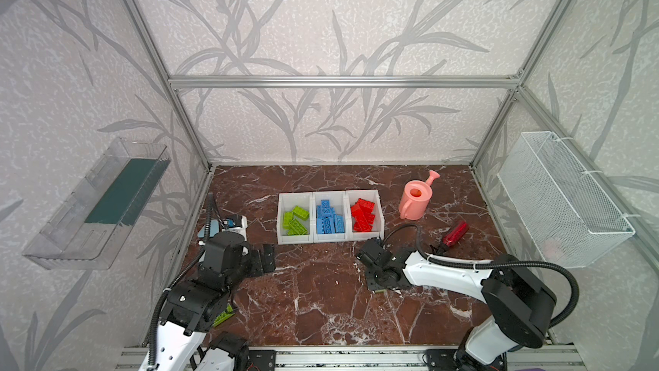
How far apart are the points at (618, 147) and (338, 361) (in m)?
0.873
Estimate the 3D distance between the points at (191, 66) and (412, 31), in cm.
71.7
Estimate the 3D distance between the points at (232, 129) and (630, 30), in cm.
118.2
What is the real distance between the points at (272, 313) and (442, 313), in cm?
50.8
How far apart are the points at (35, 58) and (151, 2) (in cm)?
37.2
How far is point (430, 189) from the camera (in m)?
0.992
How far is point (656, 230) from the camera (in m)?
0.586
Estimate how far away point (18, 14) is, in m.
0.518
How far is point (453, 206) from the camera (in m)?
1.090
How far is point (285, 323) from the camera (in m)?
0.823
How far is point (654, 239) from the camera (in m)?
0.576
